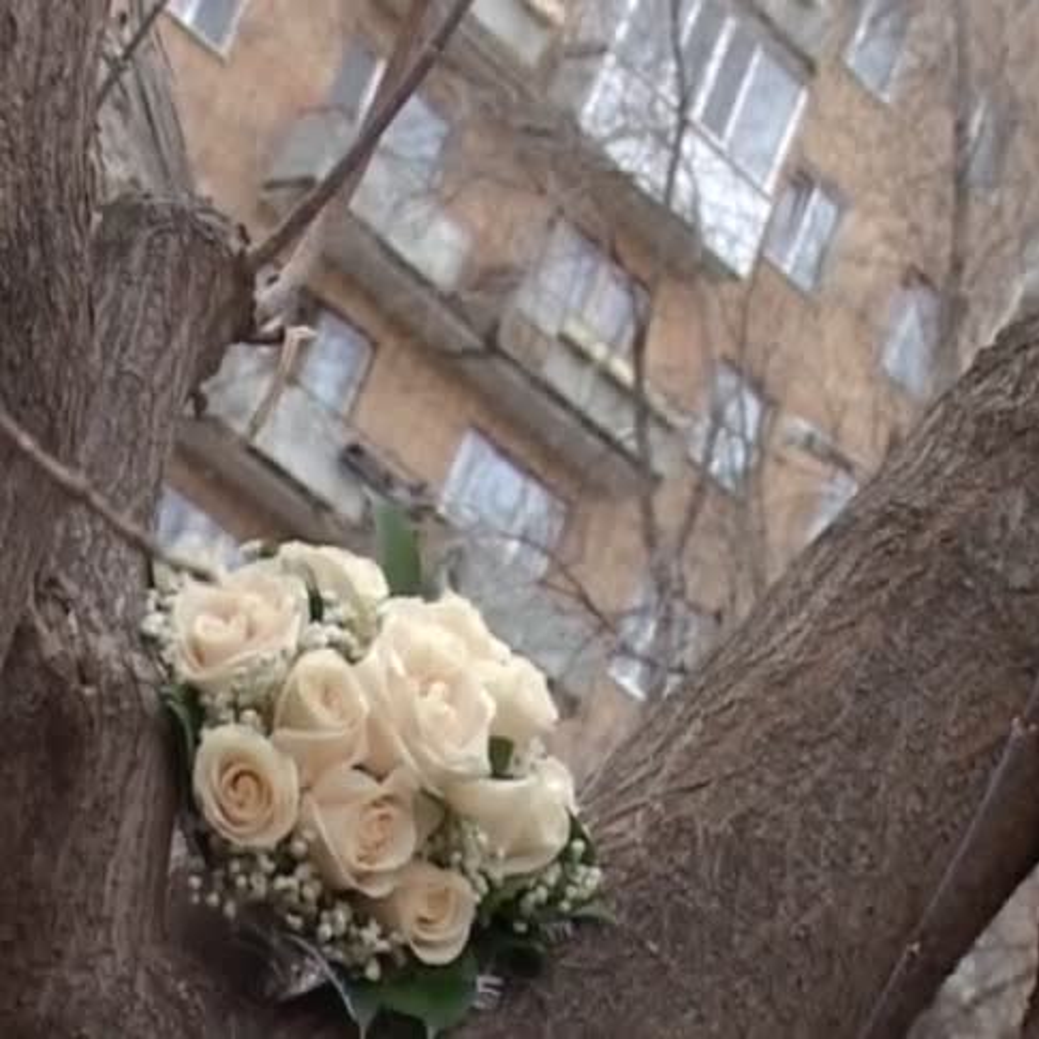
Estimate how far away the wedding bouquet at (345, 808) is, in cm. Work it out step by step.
Edges: (306, 543), (435, 1038)
Physical size ~ 25.2 cm
Apparent size = sqrt((435 - 306)**2 + (1038 - 543)**2) = 512 px
Focal length ~ 6200 px
Depth = focal length * physical size / apparent size = 6200 * 25.2 / 512 = 305.2 cm
